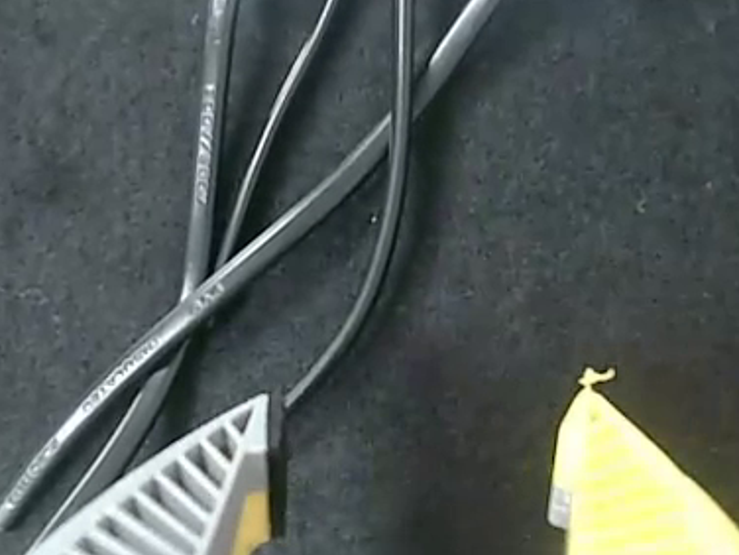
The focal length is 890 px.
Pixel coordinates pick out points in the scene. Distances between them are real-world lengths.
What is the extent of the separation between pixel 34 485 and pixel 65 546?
2.66 inches

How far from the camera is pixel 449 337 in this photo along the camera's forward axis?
14.7 cm

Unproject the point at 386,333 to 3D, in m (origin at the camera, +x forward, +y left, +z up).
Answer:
(0.149, -0.003, -0.009)

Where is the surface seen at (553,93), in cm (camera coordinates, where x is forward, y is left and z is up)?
(15.0, -3.0, 3.0)

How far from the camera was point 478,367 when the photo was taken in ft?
0.48

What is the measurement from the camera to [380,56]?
0.16 meters

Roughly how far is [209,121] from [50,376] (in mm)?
55

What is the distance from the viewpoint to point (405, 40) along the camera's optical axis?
0.480 feet

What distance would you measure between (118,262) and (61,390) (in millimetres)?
25

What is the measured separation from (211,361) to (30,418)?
0.04m

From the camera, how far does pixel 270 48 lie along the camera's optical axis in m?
0.16

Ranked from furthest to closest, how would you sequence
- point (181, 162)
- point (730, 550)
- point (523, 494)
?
point (181, 162), point (523, 494), point (730, 550)

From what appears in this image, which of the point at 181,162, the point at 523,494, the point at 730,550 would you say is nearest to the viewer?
the point at 730,550

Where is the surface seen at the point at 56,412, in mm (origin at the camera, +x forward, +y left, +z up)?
(159, 57, -24)

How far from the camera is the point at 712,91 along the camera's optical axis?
0.14 metres

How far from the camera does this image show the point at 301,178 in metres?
0.16

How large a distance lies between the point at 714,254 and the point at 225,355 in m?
0.08

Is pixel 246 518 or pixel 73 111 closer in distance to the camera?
pixel 246 518

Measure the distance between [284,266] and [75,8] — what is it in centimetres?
6.8

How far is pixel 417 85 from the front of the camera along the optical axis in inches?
5.92

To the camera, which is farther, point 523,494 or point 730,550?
point 523,494

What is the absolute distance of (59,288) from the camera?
16.3 centimetres

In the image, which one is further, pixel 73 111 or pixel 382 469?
pixel 73 111
